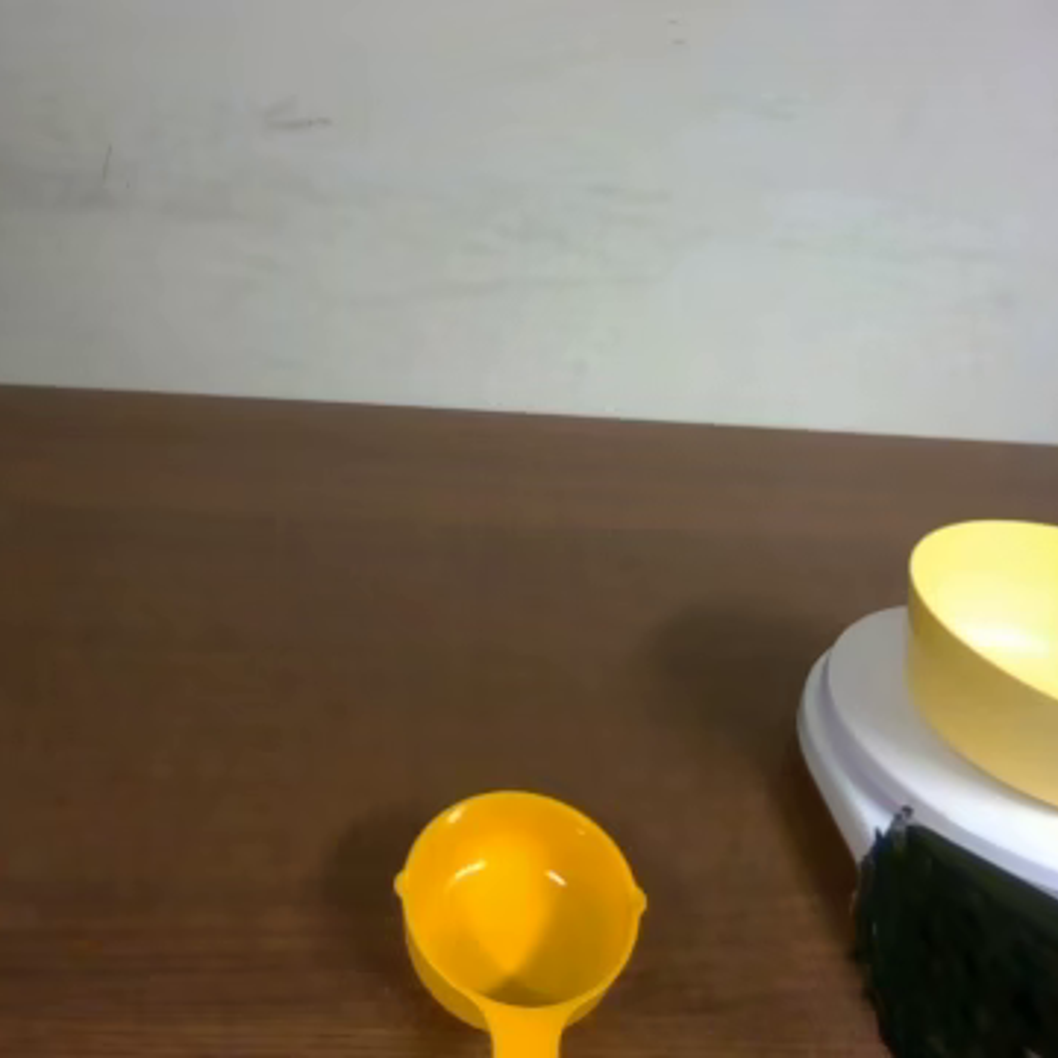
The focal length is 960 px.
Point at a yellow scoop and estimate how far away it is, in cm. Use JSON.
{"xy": [521, 894], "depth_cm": 28.2}
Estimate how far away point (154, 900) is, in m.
0.287
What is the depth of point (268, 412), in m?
0.603
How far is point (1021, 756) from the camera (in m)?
0.287
